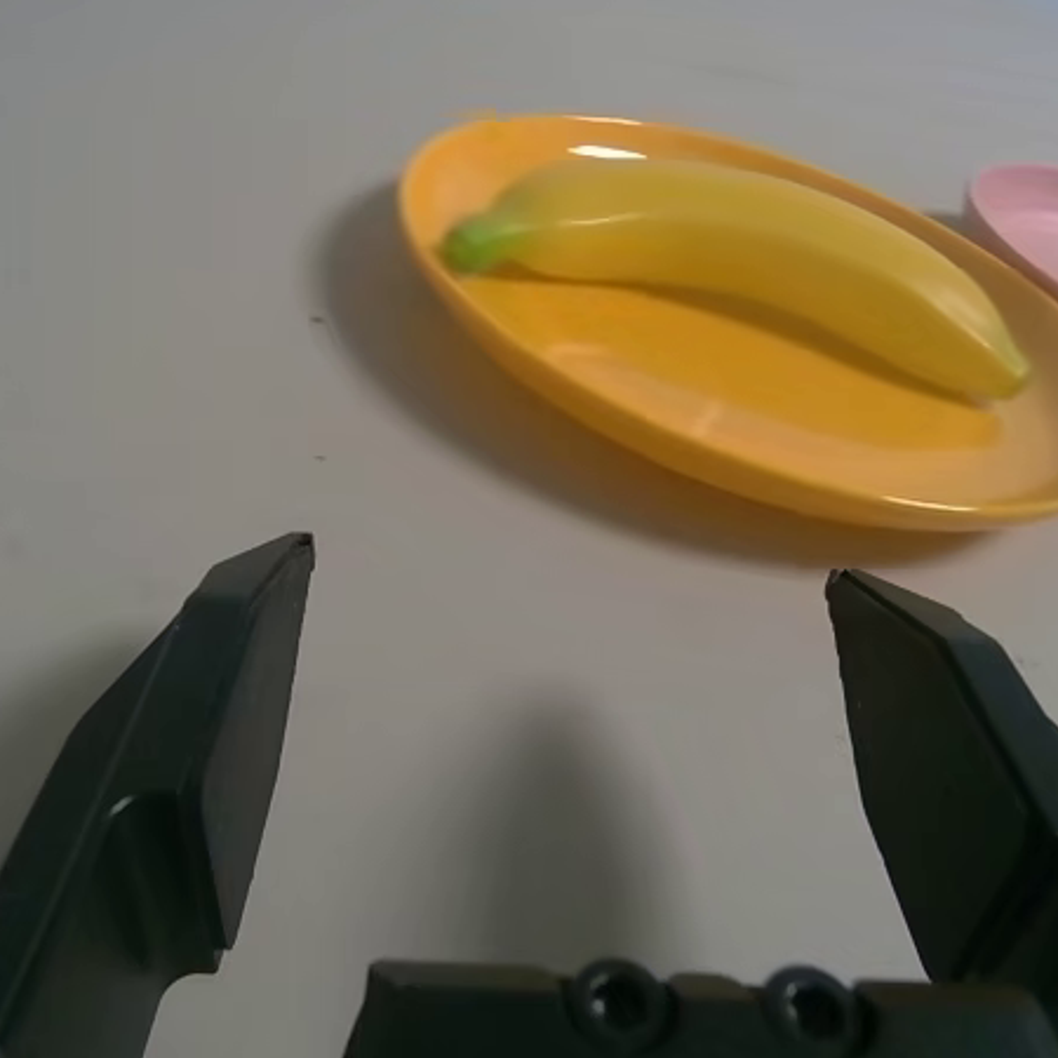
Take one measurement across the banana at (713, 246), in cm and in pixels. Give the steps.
True span ~ 13.6 cm
Edges: (502, 195), (999, 317)
Span in pixels = sqrt((999 - 502)**2 + (317 - 195)**2) = 512 px
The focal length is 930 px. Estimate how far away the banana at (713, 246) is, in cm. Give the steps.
Depth = focal length * true span / span in pixels = 930 * 13.6 / 512 = 24.7 cm
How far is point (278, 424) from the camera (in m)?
0.196
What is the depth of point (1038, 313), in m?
0.266
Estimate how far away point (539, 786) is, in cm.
14.5
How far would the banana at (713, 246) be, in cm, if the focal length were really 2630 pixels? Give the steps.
Depth = focal length * true span / span in pixels = 2630 * 13.6 / 512 = 69.9 cm
